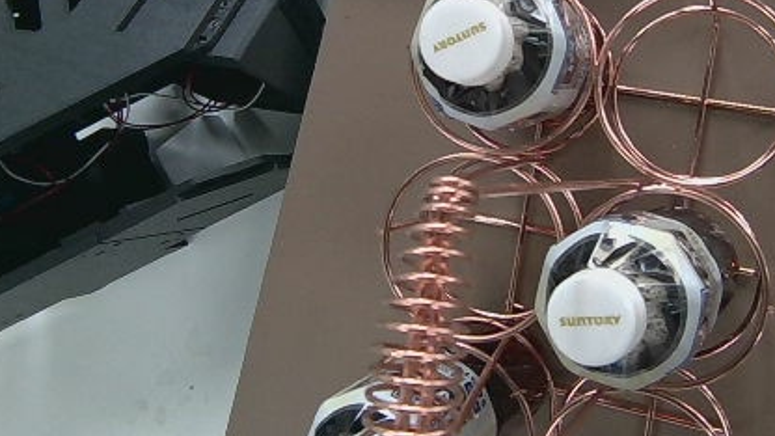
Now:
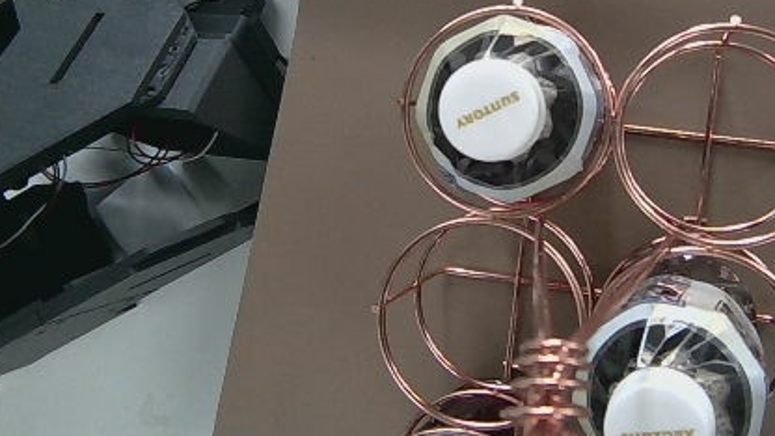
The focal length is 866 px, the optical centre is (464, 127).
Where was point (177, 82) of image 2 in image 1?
[226, 33]
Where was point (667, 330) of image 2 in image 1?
[617, 242]
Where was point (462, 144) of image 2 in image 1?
[439, 67]
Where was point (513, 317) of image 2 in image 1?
[516, 262]
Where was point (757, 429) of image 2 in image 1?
[692, 333]
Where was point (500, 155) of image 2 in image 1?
[472, 79]
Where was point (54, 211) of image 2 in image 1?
[117, 148]
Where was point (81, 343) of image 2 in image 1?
[137, 275]
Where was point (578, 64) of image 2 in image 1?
[552, 9]
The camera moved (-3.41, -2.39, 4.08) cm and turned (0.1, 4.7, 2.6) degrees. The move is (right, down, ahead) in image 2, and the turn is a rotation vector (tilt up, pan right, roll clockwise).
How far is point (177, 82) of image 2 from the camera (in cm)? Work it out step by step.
Match in image 1: (226, 33)
Lens distortion: small
With the camera's turn undone = (226, 33) rotated by (-0.1, -4.7, -2.6) degrees = (144, 45)
Disparity in y = 45 − 82 = -37 px
Pixels from centre = 45 − 127 = -82 px
Depth = (focal length × move down − pixels from centre × move ahead) / disparity = (866 × (-2.39) − (-82) × 4.08) / (-37) = (-2069.74 − (-334.56)) / (-37) = -1735.18 / (-37) = 46.9 cm
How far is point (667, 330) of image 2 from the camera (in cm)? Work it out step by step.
Match in image 1: (617, 242)
Lens distortion: small
With the camera's turn undone = (617, 242) rotated by (-0.1, -4.7, -2.6) degrees = (550, 237)
Disparity in x = 550 − 667 = -117 px
Pixels from centre = 550 − 464 = 86 px
Depth = (focal length × move right − pixels from centre × move ahead) / disparity = (866 × (-3.41) − 86 × 4.08) / (-117) = (-2953.06 − 350.88) / (-117) = -3303.94 / (-117) = 28.2 cm
